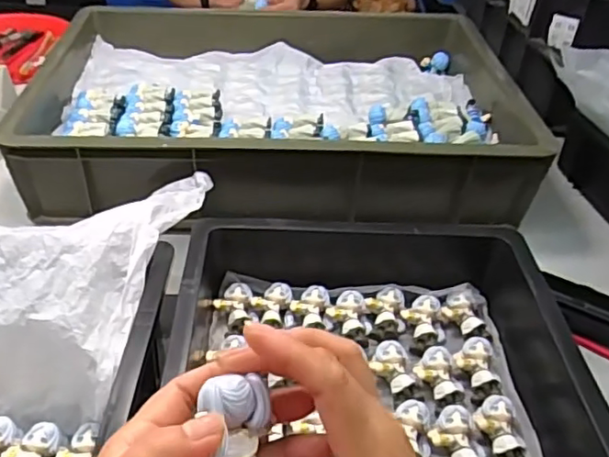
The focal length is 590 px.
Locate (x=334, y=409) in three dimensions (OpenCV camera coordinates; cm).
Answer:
(1.2, 7.5, 24.2)

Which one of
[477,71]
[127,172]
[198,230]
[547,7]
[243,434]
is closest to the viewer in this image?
[243,434]

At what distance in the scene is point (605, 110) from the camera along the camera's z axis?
2.059 feet

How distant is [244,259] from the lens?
1.994 ft

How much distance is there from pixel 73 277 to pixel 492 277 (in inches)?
14.49

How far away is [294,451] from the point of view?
0.26 meters

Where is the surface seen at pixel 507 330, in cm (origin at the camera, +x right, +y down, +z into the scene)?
(18.1, 9.2, 53.4)

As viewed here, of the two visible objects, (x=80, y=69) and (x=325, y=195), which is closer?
(x=325, y=195)

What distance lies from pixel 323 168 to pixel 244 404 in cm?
42.0

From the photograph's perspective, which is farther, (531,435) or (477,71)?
(477,71)

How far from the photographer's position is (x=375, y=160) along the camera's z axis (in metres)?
0.60

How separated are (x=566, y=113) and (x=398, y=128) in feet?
0.71

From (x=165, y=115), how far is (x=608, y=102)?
47.5 cm

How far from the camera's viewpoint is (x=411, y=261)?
1.945 ft

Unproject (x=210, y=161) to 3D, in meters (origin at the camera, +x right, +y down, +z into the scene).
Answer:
(-0.105, -0.075, 0.658)

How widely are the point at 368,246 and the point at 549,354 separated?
0.669 ft

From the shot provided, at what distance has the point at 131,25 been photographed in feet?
2.86

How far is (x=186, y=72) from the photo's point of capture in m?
0.81

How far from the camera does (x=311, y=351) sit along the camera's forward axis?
0.25 metres

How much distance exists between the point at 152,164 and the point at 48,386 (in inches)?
10.79

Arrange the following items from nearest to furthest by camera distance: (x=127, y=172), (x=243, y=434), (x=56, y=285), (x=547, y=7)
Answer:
1. (x=243, y=434)
2. (x=56, y=285)
3. (x=127, y=172)
4. (x=547, y=7)

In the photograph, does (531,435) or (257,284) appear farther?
(257,284)

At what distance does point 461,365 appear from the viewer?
498 millimetres
